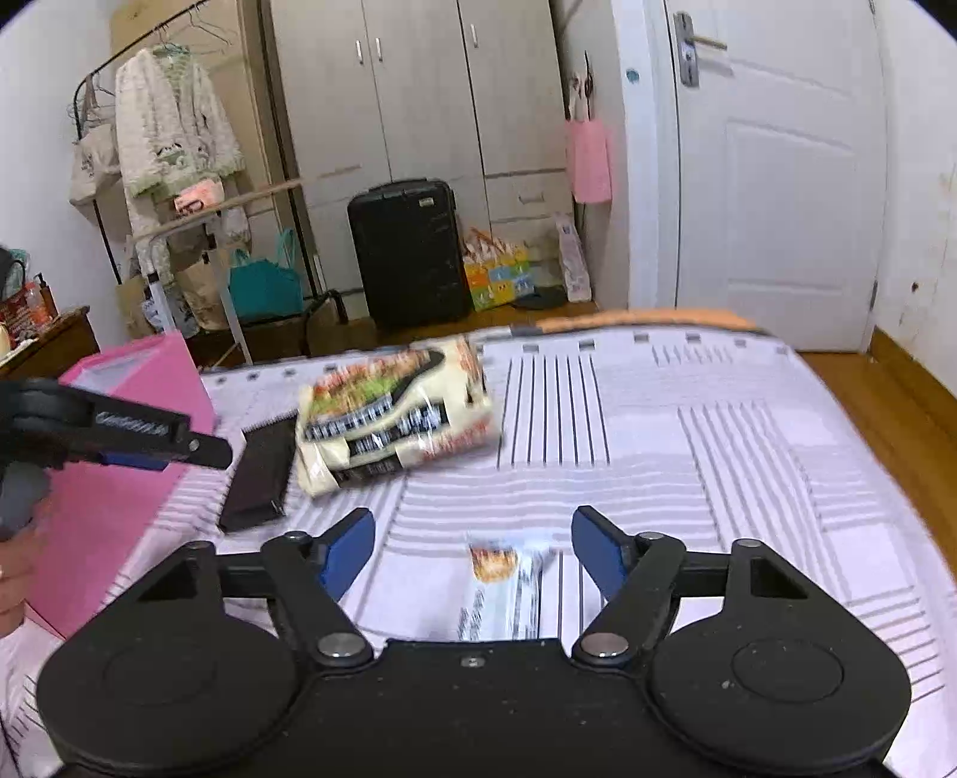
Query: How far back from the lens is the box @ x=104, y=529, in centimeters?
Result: Around 24.2 centimeters.
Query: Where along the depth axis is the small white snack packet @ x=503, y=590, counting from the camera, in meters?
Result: Around 0.211 meters.
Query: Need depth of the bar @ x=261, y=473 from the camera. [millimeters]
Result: Around 297 millimeters.
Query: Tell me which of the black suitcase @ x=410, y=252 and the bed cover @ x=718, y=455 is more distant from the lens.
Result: The black suitcase.
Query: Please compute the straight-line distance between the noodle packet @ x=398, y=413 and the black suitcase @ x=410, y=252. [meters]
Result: Around 1.284 meters.
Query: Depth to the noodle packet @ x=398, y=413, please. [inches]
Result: Around 11.6 inches.
